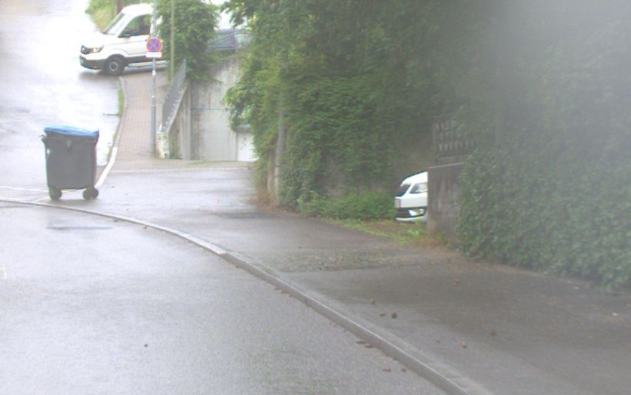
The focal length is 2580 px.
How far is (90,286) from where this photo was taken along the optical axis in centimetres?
2609

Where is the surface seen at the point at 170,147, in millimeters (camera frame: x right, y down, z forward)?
(-3786, -1280, 67329)

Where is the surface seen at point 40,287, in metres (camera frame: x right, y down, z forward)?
(-2.77, 0.89, 25.96)

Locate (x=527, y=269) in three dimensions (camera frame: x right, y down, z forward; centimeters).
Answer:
(224, 75, 2731)

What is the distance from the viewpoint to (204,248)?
34.7m

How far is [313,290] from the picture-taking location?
2488 cm

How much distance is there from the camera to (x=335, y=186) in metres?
42.7

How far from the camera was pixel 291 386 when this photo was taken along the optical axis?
53.9 ft

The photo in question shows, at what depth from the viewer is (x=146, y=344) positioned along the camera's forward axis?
19.4m

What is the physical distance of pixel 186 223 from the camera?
39.9 meters

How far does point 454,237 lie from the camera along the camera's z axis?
108 feet

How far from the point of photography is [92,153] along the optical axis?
49.1 metres
